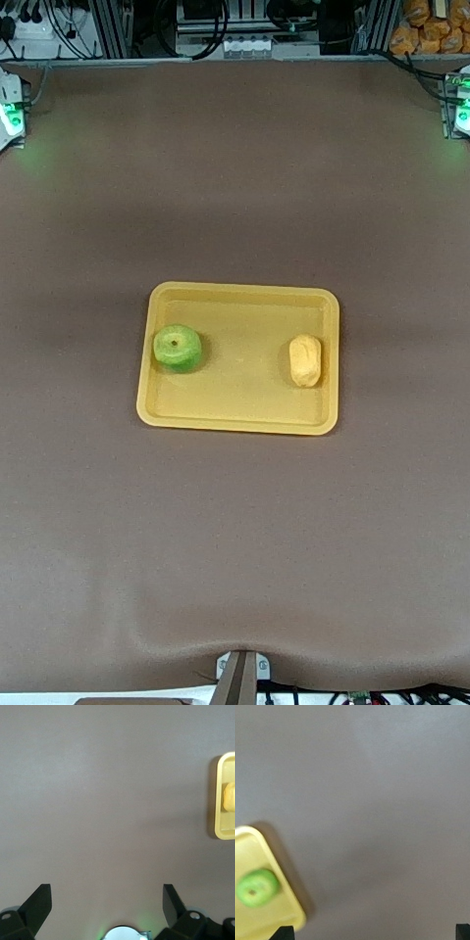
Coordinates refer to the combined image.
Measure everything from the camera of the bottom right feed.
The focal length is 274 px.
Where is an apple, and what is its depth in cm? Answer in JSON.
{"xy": [257, 887], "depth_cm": 56.7}
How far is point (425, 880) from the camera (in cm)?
63.1
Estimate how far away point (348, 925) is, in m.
0.66
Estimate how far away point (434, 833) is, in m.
0.60
